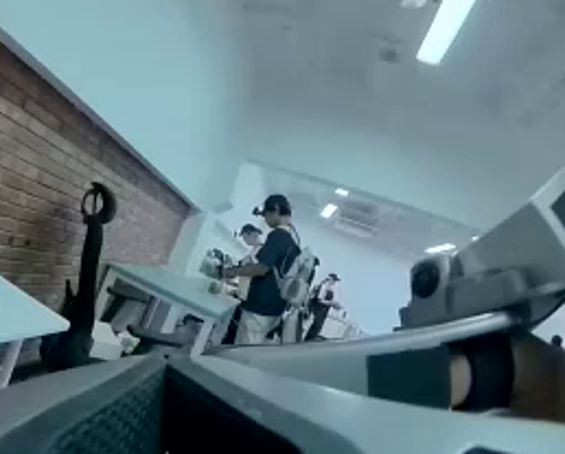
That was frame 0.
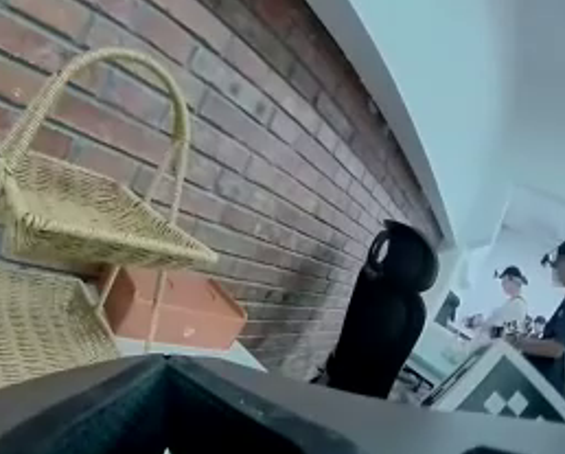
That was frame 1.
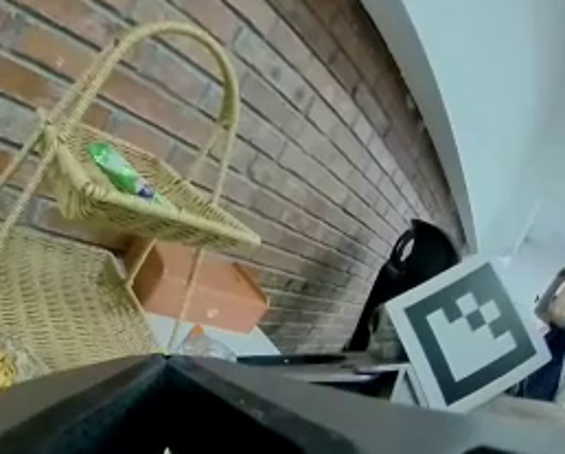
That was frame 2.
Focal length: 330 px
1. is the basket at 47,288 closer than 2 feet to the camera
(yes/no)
yes
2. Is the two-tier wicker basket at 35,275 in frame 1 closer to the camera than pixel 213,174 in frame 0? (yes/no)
yes
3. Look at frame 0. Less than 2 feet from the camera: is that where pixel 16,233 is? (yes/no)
no
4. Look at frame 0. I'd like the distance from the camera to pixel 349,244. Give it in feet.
approx. 16.1 feet
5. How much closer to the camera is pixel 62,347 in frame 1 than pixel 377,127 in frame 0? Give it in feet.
9.8 feet
